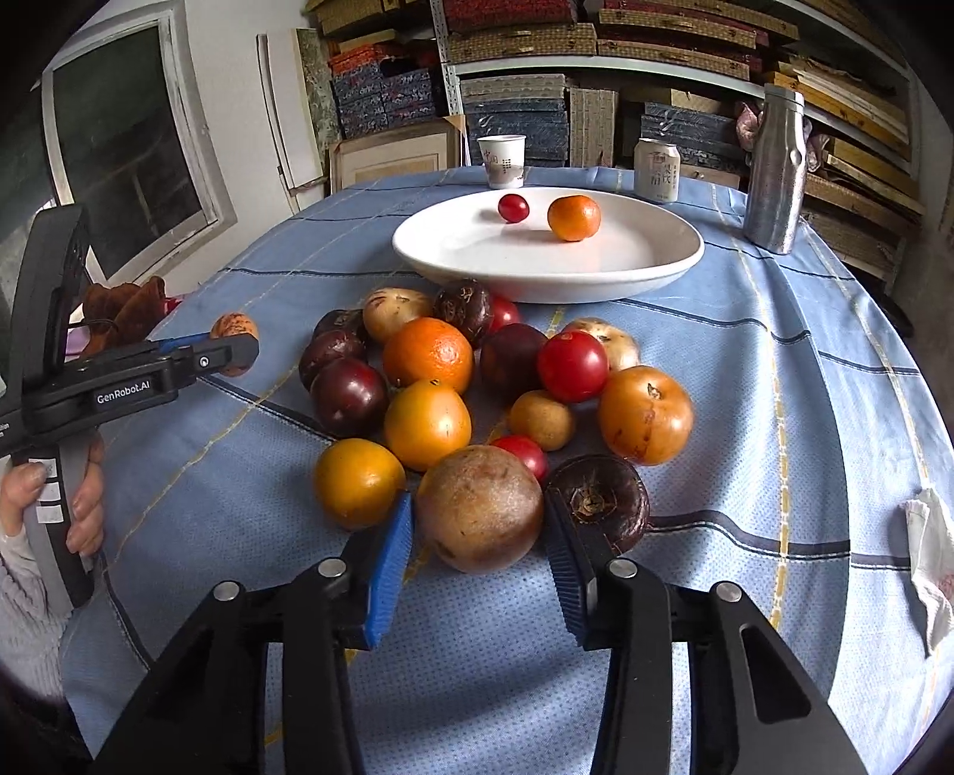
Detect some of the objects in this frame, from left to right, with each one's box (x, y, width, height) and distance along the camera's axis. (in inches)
orange fruit: [312, 438, 93, 92]; 5.1 in
orange fruit: [382, 317, 92, 76]; 6.6 in
orange fruit: [383, 380, 89, 92]; 5.7 in
white oval plate: [392, 187, 312, 116]; 11.2 in
white paper cup: [478, 135, 48, 54]; 17.4 in
red tomato: [487, 294, 34, 41]; 8.1 in
red tomato: [491, 435, 58, 47]; 5.5 in
red tomato: [497, 193, 32, 31]; 13.0 in
red tomato: [537, 330, 72, 74]; 5.7 in
orange fruit: [547, 195, 54, 47]; 10.7 in
white drink can: [634, 138, 46, 65]; 14.2 in

